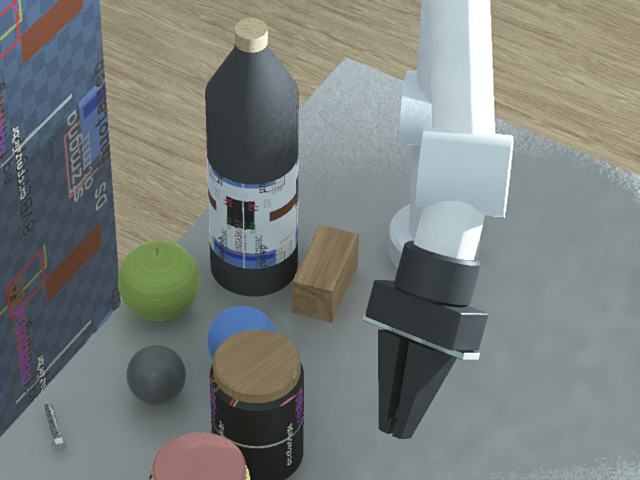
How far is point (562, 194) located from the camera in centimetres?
249.7

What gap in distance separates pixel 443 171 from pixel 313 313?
38.8cm

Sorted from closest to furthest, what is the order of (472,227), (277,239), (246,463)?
(472,227)
(246,463)
(277,239)

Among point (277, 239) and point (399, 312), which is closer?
point (399, 312)

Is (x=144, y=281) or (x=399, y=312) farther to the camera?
(x=144, y=281)

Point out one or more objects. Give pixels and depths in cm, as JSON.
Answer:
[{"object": "jar", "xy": [260, 401], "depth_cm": 213.3}, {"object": "block", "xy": [325, 273], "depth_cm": 234.9}]

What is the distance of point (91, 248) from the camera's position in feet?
10.038

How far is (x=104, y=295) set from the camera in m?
3.146

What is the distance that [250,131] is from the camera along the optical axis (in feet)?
7.318

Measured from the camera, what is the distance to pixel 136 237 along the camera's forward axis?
3588mm

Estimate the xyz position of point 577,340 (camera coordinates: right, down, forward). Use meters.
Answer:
(0.252, 0.098, 2.353)

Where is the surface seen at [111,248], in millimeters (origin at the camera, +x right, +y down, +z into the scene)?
(-270, 11, 3111)

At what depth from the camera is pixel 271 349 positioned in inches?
85.12

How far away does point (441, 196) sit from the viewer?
6.639 ft

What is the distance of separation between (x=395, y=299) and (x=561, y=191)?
0.489m

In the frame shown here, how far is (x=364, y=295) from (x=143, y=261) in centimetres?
22.8

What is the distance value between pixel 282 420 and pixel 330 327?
0.732 feet

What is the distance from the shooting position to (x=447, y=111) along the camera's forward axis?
6.726 feet
